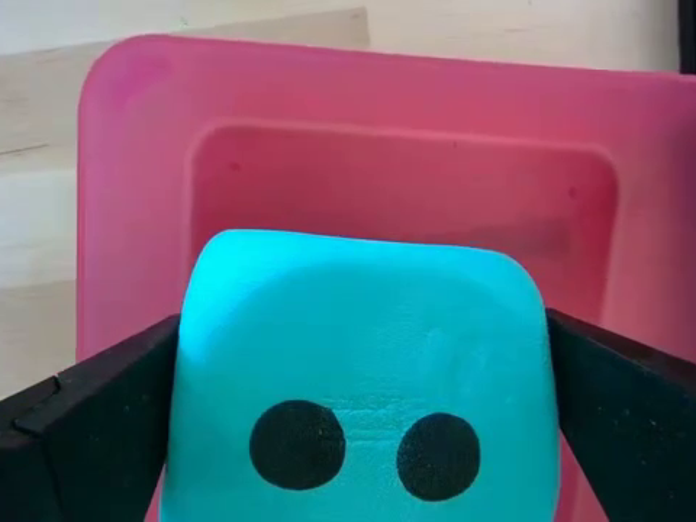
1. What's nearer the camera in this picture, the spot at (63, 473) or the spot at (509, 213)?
The spot at (63, 473) is closer to the camera.
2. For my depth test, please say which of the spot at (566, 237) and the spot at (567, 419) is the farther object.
I think the spot at (566, 237).
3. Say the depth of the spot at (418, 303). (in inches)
3.4 inches, roughly.
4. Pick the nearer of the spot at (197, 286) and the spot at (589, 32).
The spot at (197, 286).
